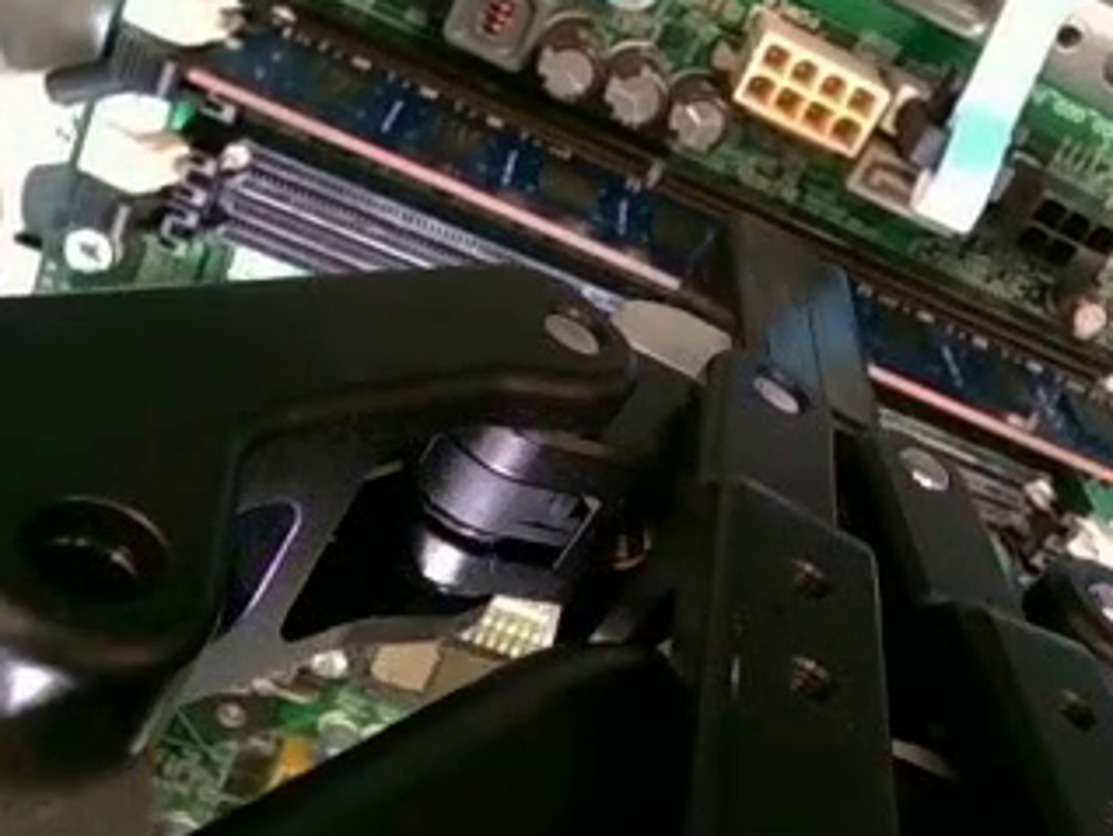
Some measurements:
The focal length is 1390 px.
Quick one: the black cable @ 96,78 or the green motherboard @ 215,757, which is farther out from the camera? green motherboard
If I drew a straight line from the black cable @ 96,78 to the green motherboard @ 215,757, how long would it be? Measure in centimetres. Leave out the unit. 12.4
